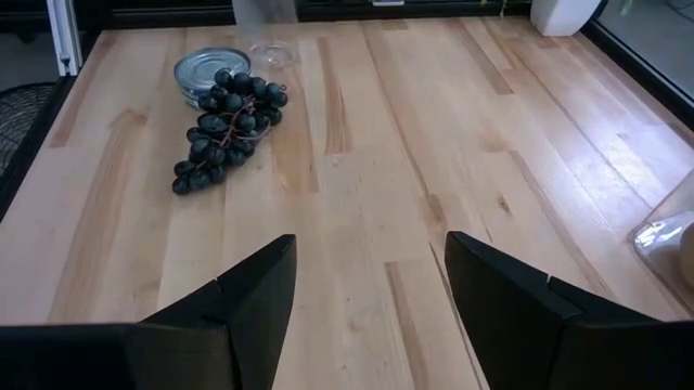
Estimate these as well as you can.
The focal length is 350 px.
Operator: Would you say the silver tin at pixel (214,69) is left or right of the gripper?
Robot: left
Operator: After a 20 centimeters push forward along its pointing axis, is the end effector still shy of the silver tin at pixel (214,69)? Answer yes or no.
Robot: yes
